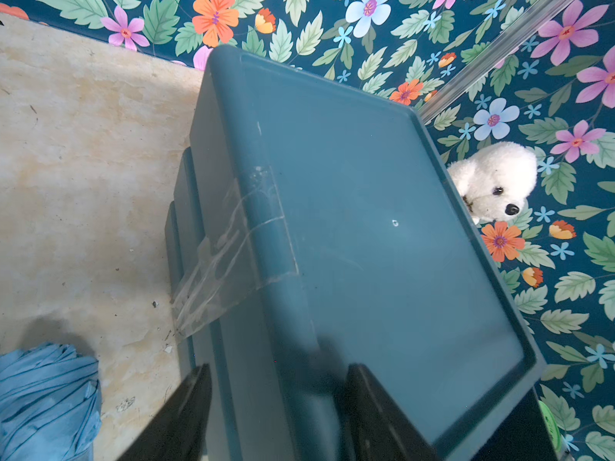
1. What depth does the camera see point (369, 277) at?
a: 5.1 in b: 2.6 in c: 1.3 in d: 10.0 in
a
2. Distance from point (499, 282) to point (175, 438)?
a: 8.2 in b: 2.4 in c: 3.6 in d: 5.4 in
a
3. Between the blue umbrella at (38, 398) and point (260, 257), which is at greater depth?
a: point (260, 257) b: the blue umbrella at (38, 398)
b
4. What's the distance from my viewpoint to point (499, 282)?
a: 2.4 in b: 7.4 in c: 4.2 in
b
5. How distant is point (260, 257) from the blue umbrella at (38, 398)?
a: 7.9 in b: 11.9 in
a
